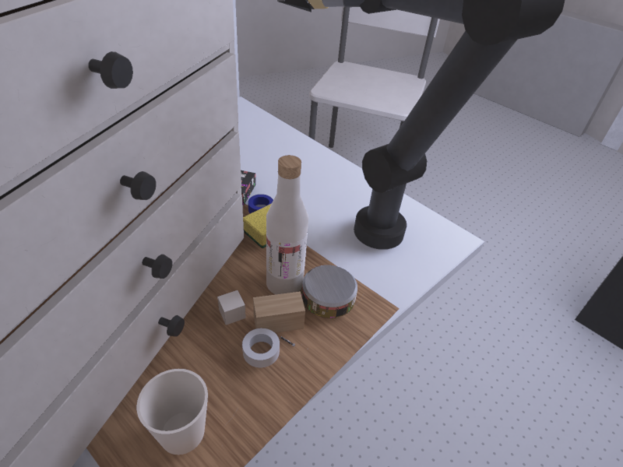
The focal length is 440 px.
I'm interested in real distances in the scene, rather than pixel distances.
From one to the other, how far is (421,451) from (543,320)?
714 millimetres

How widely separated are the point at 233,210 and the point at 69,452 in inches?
14.67

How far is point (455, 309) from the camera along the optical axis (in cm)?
161.3

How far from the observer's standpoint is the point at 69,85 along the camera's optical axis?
13.14 inches

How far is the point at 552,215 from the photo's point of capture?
207.5 centimetres

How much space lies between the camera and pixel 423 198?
2105 mm

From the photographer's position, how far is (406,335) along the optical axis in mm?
1512

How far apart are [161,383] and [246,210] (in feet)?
1.335

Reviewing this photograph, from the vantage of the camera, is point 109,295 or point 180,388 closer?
point 109,295

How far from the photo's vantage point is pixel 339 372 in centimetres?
62.1

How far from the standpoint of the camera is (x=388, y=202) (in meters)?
0.740

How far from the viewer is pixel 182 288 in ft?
1.982

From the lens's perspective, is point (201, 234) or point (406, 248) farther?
point (406, 248)

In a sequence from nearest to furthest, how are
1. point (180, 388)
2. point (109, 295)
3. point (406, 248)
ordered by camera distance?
point (109, 295)
point (180, 388)
point (406, 248)

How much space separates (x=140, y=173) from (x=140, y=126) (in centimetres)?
4.9

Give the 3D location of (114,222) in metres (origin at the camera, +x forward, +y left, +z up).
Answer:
(0.429, 0.191, 0.010)

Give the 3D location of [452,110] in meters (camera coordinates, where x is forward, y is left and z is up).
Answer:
(0.576, -0.184, 0.161)

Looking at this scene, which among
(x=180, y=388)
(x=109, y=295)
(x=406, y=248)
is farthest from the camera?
(x=406, y=248)

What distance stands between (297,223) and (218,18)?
26.6cm

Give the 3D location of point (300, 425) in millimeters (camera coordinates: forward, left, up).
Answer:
(1259, 30, -547)

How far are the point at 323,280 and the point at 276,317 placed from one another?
10.1 centimetres

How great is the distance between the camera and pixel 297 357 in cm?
61.6
